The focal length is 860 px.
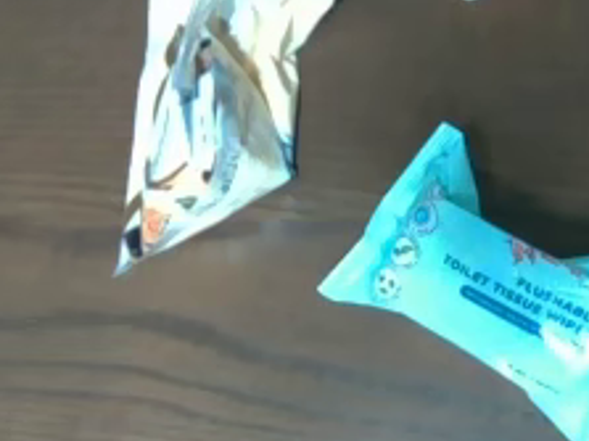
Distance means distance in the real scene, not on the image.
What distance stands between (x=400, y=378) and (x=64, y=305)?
0.17 metres

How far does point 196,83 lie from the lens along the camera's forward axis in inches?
14.64

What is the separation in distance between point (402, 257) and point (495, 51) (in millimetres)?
112

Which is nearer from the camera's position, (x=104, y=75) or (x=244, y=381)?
(x=244, y=381)

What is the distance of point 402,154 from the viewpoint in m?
0.39

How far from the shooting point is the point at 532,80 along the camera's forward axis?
0.37 m

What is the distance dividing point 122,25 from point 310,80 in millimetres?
110

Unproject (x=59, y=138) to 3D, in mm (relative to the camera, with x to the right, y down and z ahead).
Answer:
(-121, -41, 447)

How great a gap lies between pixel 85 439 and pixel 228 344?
8.4cm

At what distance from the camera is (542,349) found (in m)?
0.31

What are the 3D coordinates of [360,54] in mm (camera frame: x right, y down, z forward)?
(31, -76, 403)

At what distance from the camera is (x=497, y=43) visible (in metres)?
0.38

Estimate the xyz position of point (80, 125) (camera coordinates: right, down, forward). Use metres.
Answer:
(-0.109, -0.048, 0.445)

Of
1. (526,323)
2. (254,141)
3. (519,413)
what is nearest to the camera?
(526,323)

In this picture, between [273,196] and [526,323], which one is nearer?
[526,323]

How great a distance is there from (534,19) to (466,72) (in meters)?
0.04

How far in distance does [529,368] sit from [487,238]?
1.99 inches

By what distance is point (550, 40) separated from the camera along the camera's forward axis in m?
0.38

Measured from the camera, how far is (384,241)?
342 millimetres

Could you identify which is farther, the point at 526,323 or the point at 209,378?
the point at 209,378

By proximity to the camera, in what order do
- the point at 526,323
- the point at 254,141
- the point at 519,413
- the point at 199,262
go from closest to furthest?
the point at 526,323
the point at 519,413
the point at 254,141
the point at 199,262

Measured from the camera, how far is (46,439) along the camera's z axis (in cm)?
40.9

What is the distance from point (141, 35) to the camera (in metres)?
0.45
